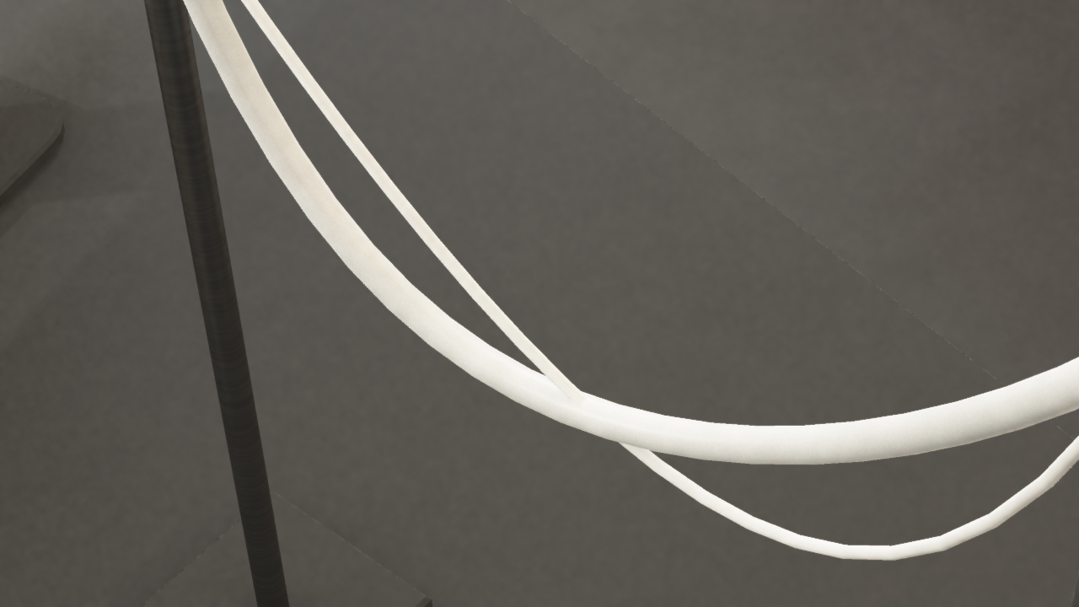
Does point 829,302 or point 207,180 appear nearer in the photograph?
point 207,180

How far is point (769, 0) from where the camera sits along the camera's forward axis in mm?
2297

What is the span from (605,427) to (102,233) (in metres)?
0.515

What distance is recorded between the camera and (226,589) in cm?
101.7

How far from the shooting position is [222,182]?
1206 millimetres

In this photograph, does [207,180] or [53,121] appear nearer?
[207,180]

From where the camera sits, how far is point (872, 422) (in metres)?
0.647

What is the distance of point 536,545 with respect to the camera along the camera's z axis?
104.8cm

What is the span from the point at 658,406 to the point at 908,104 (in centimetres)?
115.3

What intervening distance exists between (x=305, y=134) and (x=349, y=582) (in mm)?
296

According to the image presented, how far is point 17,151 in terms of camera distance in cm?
121.1

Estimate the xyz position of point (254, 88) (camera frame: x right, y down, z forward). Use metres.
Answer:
(-0.090, -0.068, 0.760)

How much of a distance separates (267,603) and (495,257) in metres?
0.243

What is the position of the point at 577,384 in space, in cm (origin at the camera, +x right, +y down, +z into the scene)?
(1.7, 3.7, 111.0)

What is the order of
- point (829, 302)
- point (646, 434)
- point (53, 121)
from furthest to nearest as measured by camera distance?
1. point (53, 121)
2. point (829, 302)
3. point (646, 434)

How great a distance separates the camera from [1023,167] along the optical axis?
213.4 centimetres

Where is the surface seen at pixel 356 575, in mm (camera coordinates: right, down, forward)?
(-77, 115, 1020)

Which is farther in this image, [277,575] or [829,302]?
[829,302]

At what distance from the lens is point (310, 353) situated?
3.696 feet

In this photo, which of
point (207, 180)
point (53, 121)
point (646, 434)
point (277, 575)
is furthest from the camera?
point (53, 121)

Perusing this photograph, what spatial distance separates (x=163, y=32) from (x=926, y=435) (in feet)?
0.947

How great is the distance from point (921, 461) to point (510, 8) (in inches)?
14.46

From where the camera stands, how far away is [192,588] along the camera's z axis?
1017 millimetres
